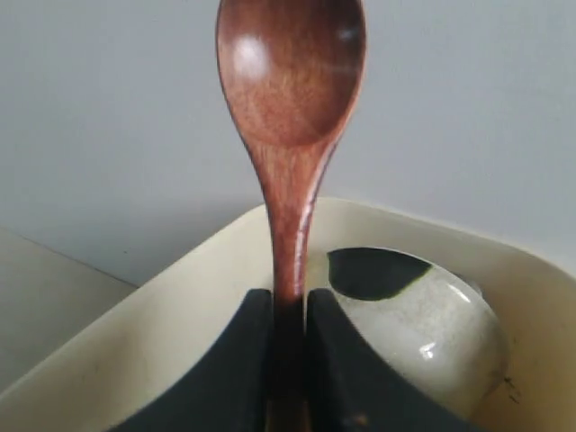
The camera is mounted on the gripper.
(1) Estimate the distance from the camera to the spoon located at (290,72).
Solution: Maybe 10.8 centimetres.
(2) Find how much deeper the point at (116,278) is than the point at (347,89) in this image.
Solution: Something like 30.4 centimetres.
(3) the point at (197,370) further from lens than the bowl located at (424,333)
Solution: No
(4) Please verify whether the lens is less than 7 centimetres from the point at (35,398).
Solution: No
